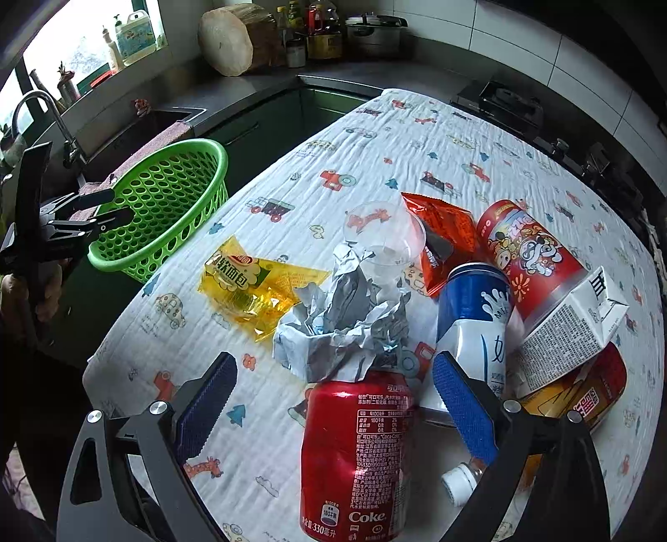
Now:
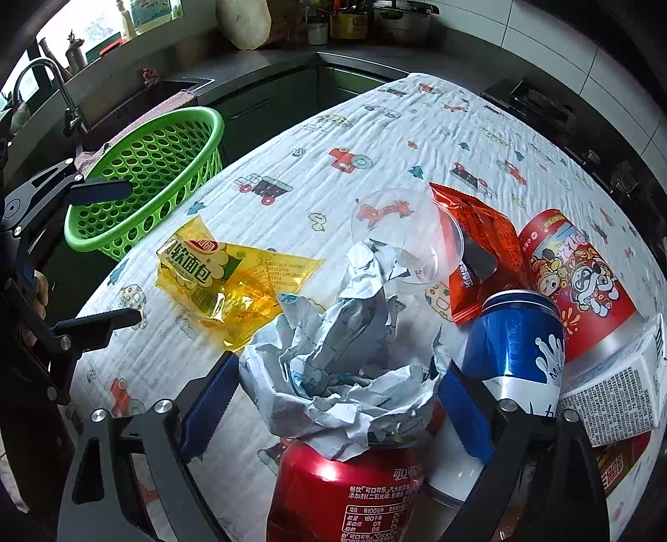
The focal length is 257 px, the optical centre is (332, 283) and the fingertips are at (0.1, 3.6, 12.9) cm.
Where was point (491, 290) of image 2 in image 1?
[451, 267]
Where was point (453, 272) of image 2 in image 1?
[423, 258]
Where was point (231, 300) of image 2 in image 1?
[260, 302]
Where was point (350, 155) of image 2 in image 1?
[337, 175]
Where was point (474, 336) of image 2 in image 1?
[440, 300]
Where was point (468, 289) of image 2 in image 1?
[435, 269]
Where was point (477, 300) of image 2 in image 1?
[442, 276]
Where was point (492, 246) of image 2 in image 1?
[449, 235]
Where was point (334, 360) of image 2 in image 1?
[340, 318]
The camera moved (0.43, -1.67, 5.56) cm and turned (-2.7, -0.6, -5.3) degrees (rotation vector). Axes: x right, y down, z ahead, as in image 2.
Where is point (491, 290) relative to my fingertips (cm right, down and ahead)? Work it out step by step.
Match in image 1: (451, 267)
Lens distortion: too large to triangulate
Depth by eye: about 13.0 cm
Right of the camera: about 9.3 cm
Down from the camera: about 0.4 cm
Offset = (right, down, depth) - fingertips = (9.3, 0.4, 13.0) - (0.1, 3.6, 12.9) = (9.2, -3.2, 0.1) cm
Is that point where the fingertips would close? no
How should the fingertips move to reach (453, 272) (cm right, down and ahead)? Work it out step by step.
Match in image 1: (423, 258)
Lens distortion: too large to triangulate
Depth by eye: about 15.2 cm
Right of the camera: about 7.8 cm
Down from the camera: about -0.7 cm
Offset = (right, down, depth) - fingertips = (7.8, -0.7, 15.2) - (0.1, 3.6, 12.9) = (7.7, -4.3, 2.3) cm
Is that point where the fingertips would close? no
